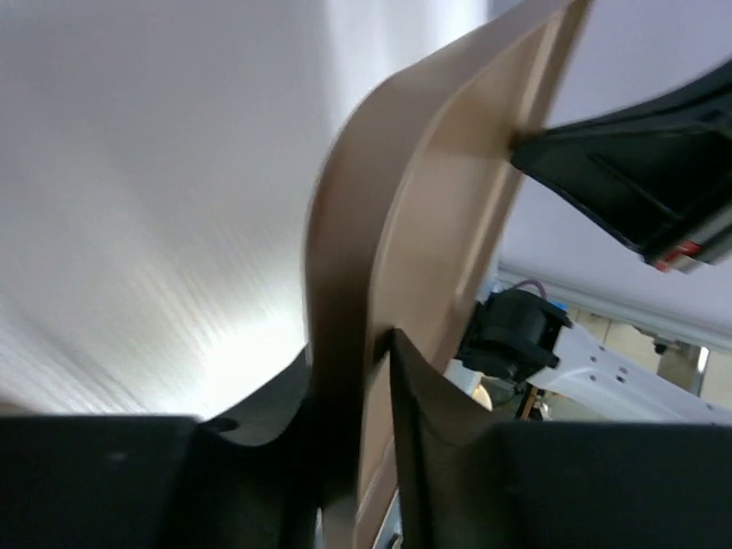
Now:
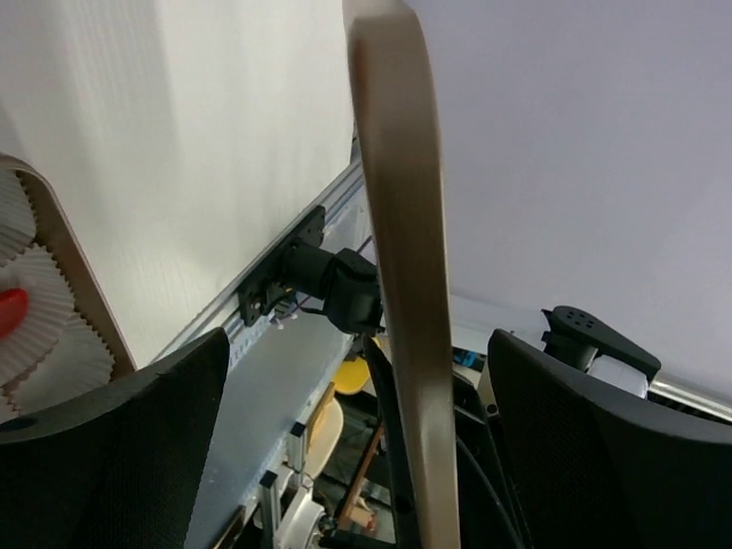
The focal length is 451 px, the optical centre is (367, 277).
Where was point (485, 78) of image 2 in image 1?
[669, 34]
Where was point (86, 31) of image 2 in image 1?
[147, 212]
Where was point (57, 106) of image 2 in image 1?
[133, 309]
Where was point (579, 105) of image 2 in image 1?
out of view
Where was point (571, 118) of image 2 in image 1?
out of view
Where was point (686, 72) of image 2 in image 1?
out of view
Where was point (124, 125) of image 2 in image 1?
[215, 283]
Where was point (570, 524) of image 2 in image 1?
on the gripper
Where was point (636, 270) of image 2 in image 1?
out of view
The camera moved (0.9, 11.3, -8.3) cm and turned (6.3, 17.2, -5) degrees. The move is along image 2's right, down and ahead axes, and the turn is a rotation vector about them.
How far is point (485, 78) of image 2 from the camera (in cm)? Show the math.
Same point in image 1: (669, 34)
Lens distortion: small
With the camera's turn undone = (669, 34) rotated by (-6.3, -17.2, 5) degrees = (507, 139)
Shift in y = 139 - 78 = 61 px
Pixels from centre = 139 - 277 = -138 px
Depth = (focal length · move down - pixels from centre · move ahead) / shift = (451 · 11.3 - (-138) · (-8.3)) / 61 = (5096.3 - 1145.4) / 61 = 3950.9 / 61 = 64.8 cm
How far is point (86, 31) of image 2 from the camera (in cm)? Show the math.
Same point in image 1: (147, 212)
Lens distortion: small
With the camera's turn undone = (147, 212) rotated by (-6.3, -17.2, 5) degrees = (-45, 224)
Shift in y = 224 - 31 = 193 px
Pixels from centre = 224 - 277 = -53 px
Depth = (focal length · move down - pixels from centre · move ahead) / shift = (451 · 11.3 - (-53) · (-8.3)) / 193 = (5096.3 - 439.9) / 193 = 4656.4 / 193 = 24.1 cm
